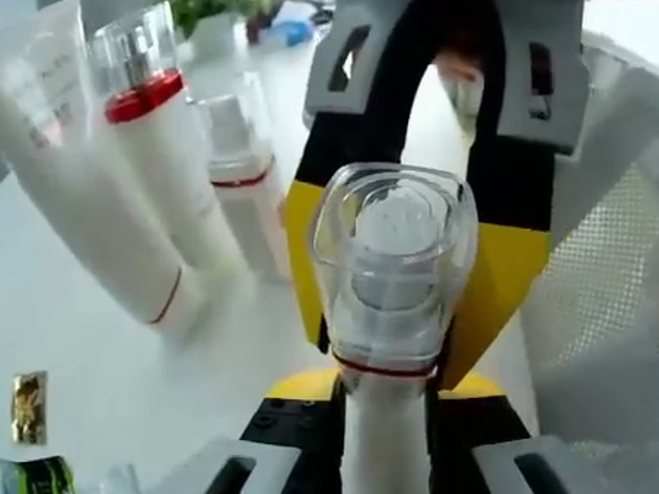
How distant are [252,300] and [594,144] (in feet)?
0.776

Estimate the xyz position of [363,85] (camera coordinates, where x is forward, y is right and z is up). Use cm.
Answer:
(7.8, 0.8, 4.5)

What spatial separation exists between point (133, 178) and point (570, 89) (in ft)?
0.554

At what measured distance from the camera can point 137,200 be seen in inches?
4.94

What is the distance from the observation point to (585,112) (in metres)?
0.051

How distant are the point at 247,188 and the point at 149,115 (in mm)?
59

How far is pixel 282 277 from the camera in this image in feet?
0.602

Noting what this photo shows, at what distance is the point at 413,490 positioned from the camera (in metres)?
0.105

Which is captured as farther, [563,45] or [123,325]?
[123,325]

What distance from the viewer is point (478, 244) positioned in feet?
0.208

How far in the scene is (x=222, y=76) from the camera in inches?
21.38

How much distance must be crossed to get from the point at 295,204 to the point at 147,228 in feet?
0.307

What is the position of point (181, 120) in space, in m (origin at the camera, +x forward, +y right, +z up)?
(0.130, -0.075, 0.060)

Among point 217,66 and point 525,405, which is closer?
point 525,405

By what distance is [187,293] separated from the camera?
168mm

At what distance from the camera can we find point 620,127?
0.369 ft

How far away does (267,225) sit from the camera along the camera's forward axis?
14.5 centimetres

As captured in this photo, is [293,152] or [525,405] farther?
[293,152]

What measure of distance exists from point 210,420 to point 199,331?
56 millimetres

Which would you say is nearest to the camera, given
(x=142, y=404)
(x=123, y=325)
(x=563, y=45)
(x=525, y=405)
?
(x=563, y=45)

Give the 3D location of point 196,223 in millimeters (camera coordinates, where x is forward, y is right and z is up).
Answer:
(162, -75, 12)

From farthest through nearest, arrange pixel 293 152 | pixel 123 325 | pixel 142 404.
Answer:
pixel 293 152, pixel 123 325, pixel 142 404

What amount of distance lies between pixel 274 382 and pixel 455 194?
0.441ft
